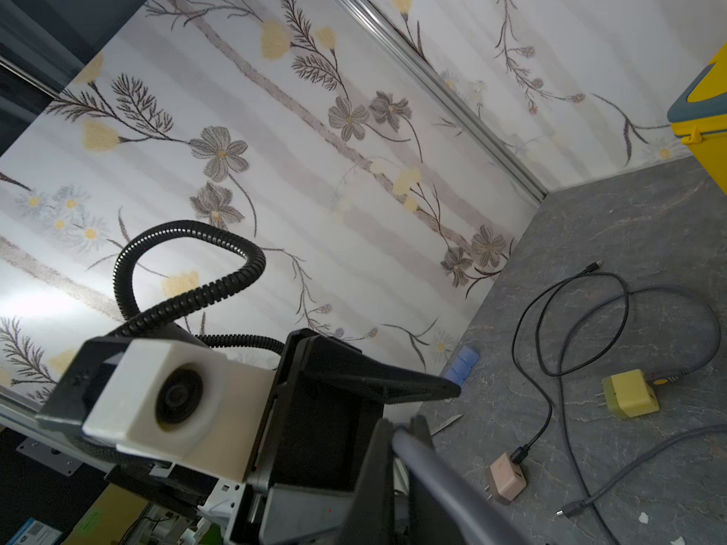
> Estimate the camera's range to the spot at pixel [633, 282].
41.5 cm
> Estimate how far the spot at pixel [489, 181] lies from the yellow-green adapter at [632, 393] in the physical scene.
59.4 cm
> Compute the depth of the spot at pixel [487, 431] in camera coordinates.
50.5 cm
> the depth at the yellow-green adapter at [632, 393]?
32.0 cm
> between the spot at pixel [540, 325] and the spot at pixel [349, 152] which is further from camera
the spot at pixel [349, 152]
